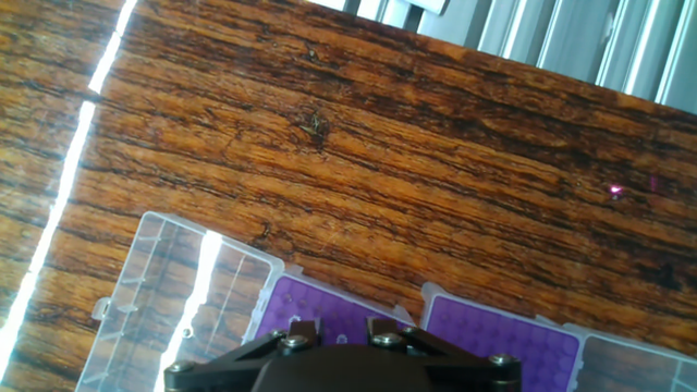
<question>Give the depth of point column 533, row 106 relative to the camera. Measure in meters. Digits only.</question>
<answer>0.312</answer>
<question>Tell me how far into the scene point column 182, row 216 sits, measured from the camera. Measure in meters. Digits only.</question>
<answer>0.313</answer>
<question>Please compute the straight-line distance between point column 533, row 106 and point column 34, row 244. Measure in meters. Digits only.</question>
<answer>0.328</answer>
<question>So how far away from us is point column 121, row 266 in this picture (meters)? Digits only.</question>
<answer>0.313</answer>
